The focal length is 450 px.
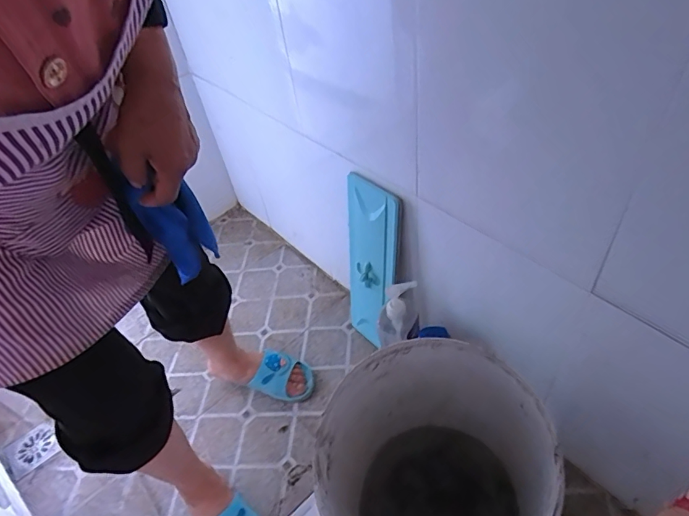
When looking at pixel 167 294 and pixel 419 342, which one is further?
pixel 167 294

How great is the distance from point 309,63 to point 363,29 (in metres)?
0.139

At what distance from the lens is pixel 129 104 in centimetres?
41.8

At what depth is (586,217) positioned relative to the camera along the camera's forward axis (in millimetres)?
538

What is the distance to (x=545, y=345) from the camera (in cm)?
71.1

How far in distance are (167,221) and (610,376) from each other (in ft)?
2.084

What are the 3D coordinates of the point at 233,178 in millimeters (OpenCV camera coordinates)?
(-327, -237, 1370)

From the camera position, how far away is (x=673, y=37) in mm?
327

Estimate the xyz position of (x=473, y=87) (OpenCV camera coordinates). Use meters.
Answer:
(0.171, -0.227, 0.594)

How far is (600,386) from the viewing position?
0.662 meters

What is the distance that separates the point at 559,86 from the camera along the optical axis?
485 mm

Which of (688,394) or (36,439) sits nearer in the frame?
(688,394)

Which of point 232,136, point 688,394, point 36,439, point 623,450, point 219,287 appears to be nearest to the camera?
point 688,394

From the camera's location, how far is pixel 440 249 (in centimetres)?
77.6

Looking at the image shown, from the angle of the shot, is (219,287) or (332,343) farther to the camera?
(332,343)

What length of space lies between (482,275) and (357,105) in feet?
1.148

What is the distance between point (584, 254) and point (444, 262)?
261mm

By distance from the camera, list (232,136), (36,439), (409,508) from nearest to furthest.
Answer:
(409,508)
(36,439)
(232,136)

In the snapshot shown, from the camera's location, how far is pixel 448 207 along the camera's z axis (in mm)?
706

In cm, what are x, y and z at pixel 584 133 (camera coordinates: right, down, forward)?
(26.4, -13.7, 48.4)

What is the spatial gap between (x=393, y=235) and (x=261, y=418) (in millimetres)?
490

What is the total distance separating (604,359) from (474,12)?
0.499 m

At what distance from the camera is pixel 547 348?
710mm
